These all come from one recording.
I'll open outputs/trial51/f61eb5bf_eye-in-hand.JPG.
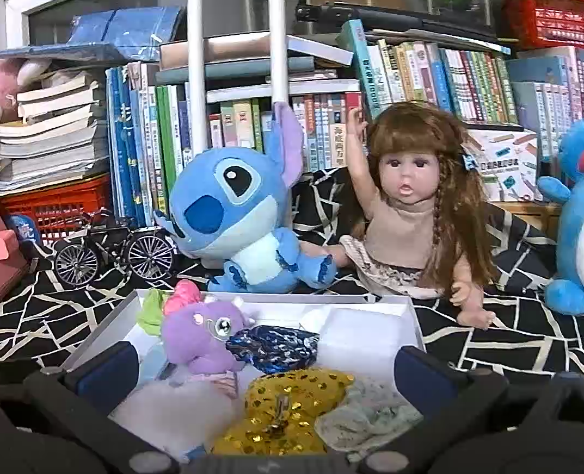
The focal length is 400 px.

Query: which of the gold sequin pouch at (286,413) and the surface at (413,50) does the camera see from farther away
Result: surface at (413,50)
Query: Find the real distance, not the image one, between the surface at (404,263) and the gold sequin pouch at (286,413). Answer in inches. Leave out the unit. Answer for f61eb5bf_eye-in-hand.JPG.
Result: 9.9
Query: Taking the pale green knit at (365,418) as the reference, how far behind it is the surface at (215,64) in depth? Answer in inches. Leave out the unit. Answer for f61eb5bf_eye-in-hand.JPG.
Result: 10.9
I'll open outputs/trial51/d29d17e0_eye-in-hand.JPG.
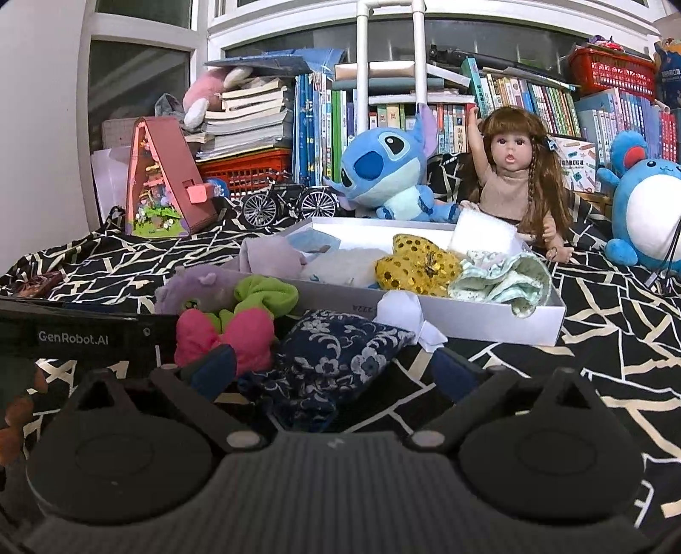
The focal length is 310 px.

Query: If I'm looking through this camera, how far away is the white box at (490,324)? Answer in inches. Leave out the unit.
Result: 8.3
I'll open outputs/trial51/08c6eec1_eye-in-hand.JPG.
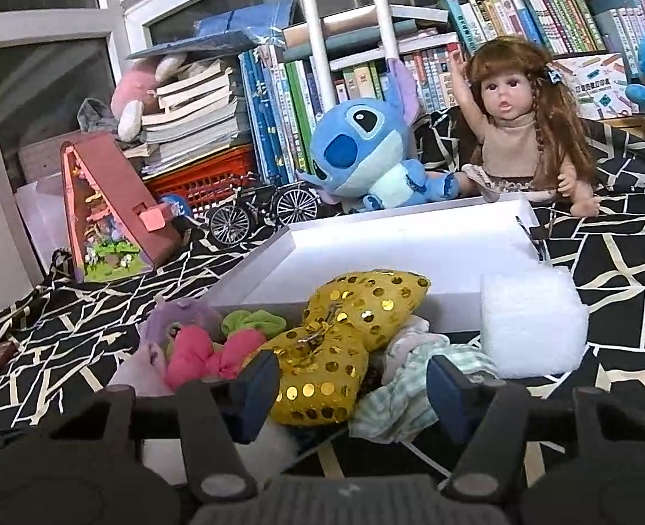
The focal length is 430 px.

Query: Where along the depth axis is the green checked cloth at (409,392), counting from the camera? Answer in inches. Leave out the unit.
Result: 7.2
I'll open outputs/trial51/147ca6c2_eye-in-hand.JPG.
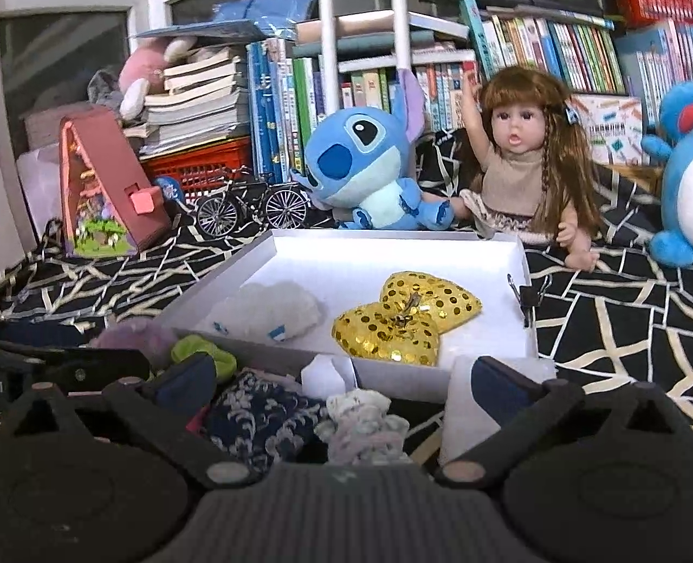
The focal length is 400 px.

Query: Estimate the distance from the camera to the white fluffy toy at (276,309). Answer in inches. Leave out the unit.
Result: 12.5
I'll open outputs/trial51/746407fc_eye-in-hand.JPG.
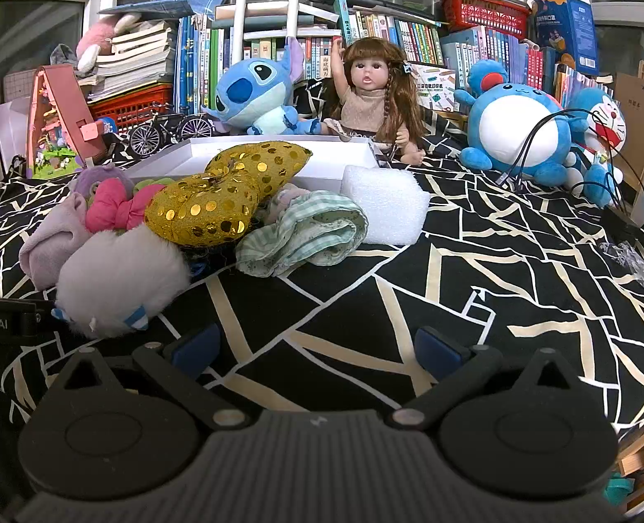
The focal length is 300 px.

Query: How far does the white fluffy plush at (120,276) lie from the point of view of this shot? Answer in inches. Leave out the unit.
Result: 5.6
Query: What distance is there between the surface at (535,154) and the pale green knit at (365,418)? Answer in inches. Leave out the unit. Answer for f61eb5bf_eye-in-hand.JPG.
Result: 17.5
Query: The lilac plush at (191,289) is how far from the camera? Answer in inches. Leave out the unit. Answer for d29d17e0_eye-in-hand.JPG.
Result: 8.5
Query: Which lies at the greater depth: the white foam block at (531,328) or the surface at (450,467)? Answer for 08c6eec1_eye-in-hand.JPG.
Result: white foam block at (531,328)
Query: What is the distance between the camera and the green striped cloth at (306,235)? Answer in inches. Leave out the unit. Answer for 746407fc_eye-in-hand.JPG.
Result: 7.0
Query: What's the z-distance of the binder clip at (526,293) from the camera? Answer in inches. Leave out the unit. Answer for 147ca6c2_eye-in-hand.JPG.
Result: 11.7
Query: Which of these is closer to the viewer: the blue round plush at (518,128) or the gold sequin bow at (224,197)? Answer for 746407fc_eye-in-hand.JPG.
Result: gold sequin bow
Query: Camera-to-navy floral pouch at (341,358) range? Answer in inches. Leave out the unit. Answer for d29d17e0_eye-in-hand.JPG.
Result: 6.7
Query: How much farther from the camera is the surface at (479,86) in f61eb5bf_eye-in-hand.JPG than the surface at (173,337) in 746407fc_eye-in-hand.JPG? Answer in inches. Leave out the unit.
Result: 14.4
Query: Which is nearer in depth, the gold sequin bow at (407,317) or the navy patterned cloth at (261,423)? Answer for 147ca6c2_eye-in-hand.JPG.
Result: navy patterned cloth
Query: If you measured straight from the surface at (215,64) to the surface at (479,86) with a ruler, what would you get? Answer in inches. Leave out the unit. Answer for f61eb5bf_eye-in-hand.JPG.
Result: 14.7
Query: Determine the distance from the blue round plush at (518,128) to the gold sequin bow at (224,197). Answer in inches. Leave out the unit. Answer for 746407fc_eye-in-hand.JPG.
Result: 19.2
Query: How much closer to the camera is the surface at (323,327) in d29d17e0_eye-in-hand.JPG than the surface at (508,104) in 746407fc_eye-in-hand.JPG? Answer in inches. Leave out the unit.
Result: 8.3
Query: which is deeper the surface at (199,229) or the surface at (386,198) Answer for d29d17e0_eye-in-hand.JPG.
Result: surface at (199,229)
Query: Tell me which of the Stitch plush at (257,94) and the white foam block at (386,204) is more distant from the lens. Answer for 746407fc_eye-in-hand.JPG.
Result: Stitch plush
